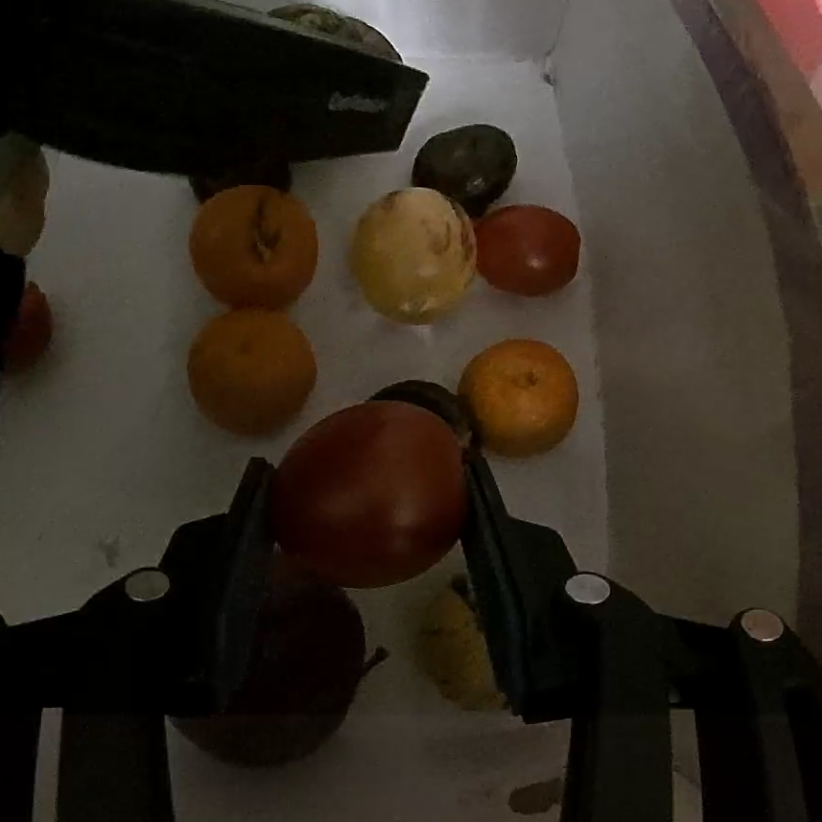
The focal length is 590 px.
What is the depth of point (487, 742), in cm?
15.5
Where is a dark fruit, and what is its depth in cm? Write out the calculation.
Location: (467, 163)
Opposite edges: (428, 140), (508, 185)
Span in the image = sqrt((508 - 428)^2 + (185 - 140)^2) = 92 px
True span: about 3.6 cm
Distance = focal length * true span / span in the image = 590 * 3.6 / 92 = 23.1 cm
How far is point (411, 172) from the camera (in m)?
0.231
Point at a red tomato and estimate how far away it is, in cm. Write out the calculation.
Location: (526, 246)
Opposite edges: (528, 205), (528, 295)
Span in the image = 295 - 205 = 90 px
True span: about 3.2 cm
Distance = focal length * true span / span in the image = 590 * 3.2 / 90 = 21.0 cm
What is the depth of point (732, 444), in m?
0.125
